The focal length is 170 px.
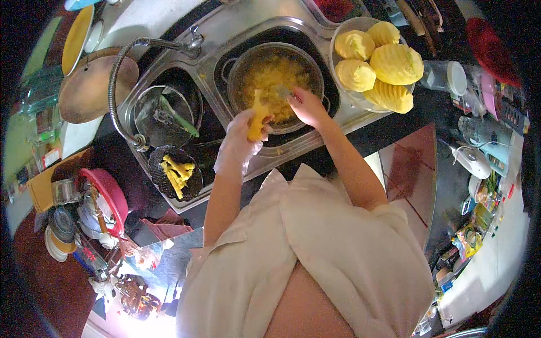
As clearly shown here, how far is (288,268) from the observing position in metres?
0.192

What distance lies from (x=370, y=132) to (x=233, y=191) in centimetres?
38.2

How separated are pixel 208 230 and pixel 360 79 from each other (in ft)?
1.474

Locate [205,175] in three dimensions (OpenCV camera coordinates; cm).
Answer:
(-20.1, 0.7, 52.1)

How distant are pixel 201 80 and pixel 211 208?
33.2cm

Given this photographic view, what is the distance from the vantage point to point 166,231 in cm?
65.5

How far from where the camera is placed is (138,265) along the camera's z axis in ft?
3.388

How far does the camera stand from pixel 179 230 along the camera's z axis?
640 mm

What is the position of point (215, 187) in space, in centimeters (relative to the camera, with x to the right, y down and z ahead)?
(-12.2, 3.2, 37.7)

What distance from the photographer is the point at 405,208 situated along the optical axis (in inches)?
29.47

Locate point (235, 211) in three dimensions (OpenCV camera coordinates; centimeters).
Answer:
(-8.0, 8.9, 39.3)

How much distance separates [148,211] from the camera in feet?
2.054

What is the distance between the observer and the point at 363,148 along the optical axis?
1.397 ft

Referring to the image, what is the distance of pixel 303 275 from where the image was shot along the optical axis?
0.183 metres

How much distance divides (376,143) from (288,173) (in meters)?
0.266

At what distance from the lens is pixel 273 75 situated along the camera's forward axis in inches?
18.24
